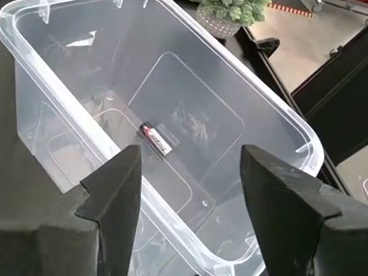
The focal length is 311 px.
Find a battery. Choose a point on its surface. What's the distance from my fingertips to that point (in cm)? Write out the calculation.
Where the fingertips would meet: pixel (190, 159), depth ≈ 10.9 cm
Battery: pixel (158, 139), depth ≈ 39.4 cm
Ahead = object depth − fingertip depth = 39.4 − 10.9 = 28.5 cm
Right of the fingertips ≈ -1.3 cm
Down from the fingertips ≈ 2.3 cm
Total distance = √(ahead² + right² + down²) = √(28.5² + (-1.3)² + 2.3²) = 28.6 cm
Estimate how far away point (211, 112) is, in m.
0.343
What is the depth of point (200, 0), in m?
0.587
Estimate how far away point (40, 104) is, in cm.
26.2
